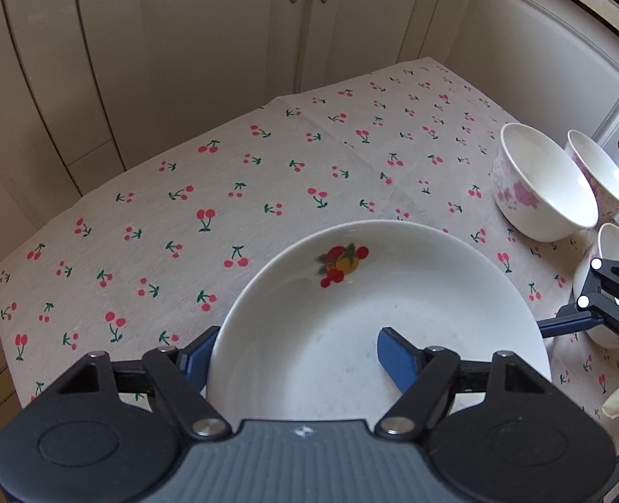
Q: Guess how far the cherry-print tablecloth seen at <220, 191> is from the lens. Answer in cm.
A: The camera is 20.8 centimetres from the cherry-print tablecloth seen at <220, 191>.
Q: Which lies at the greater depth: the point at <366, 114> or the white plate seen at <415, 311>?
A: The more distant is the point at <366, 114>.
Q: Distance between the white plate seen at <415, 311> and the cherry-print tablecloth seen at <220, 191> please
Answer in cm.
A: They're about 14.4 centimetres apart.
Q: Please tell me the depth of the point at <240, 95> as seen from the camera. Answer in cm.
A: It's roughly 52.8 centimetres from the lens.
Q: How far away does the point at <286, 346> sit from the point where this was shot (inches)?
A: Somewhere near 5.8 inches.
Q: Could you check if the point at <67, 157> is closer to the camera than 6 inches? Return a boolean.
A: false
